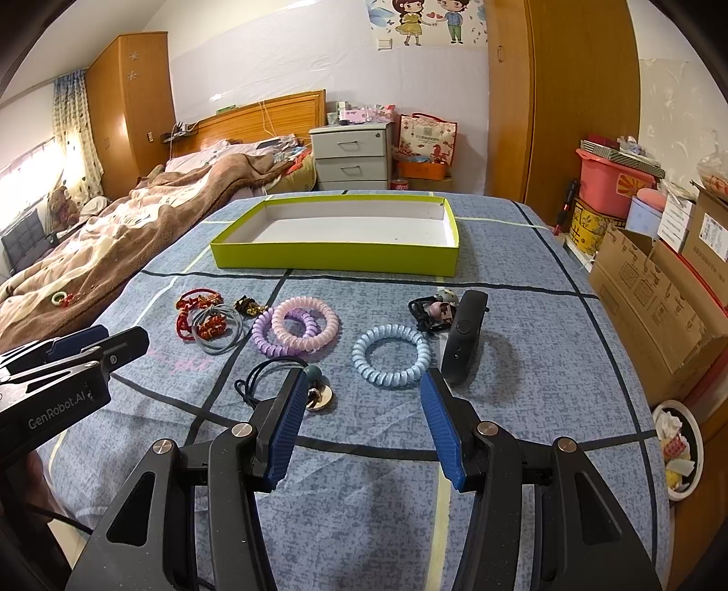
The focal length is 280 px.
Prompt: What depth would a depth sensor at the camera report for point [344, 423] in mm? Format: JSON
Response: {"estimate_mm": 157}

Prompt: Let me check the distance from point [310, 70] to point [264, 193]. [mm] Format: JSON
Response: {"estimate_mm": 1198}

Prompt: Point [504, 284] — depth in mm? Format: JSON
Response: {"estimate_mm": 250}

